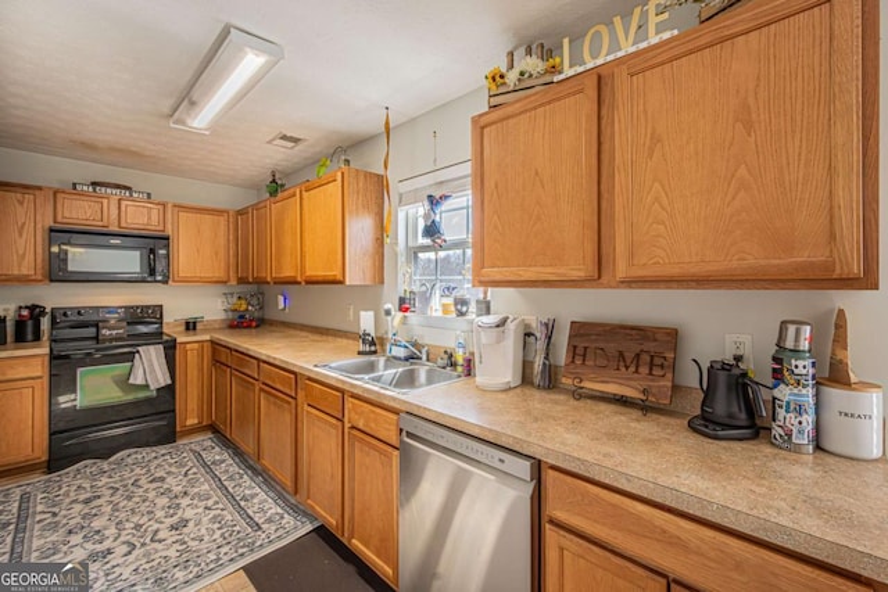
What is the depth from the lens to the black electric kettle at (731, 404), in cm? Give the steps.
Opposite edges: (735, 357), (735, 440)
True size across the line of sight ≈ 25.3 cm
Size in the image = 440 − 357 = 83 px
Focal length ≈ 400 px
Distance = focal length × true size / size in the image = 400 × 25.3 / 83 = 121.9 cm
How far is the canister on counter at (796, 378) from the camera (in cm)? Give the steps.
Opposite edges: (792, 319), (792, 452)
True size across the line of sight ≈ 36.5 cm
Size in the image = 452 − 319 = 133 px
Distance = focal length × true size / size in the image = 400 × 36.5 / 133 = 109.8 cm
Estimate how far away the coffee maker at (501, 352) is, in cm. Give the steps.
Opposite edges: (498, 315), (498, 390)
True size across the line of sight ≈ 33.8 cm
Size in the image = 390 − 315 = 75 px
Distance = focal length × true size / size in the image = 400 × 33.8 / 75 = 180.3 cm
